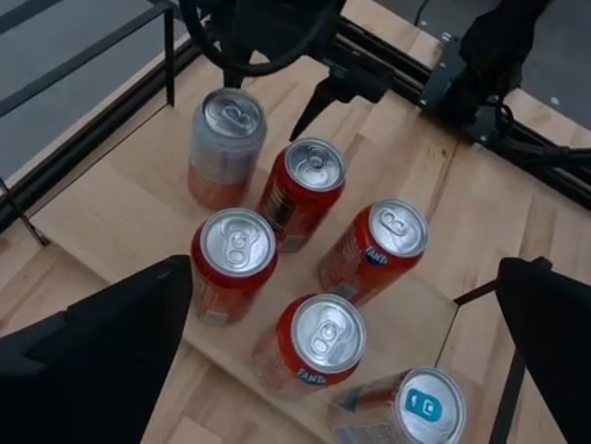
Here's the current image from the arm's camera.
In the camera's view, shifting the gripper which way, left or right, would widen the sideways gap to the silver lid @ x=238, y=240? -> Right
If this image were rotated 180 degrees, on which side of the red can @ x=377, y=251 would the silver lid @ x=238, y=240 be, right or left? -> Right
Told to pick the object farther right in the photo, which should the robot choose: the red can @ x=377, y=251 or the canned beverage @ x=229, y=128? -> The red can
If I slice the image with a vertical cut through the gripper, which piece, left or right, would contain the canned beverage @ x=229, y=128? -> Left
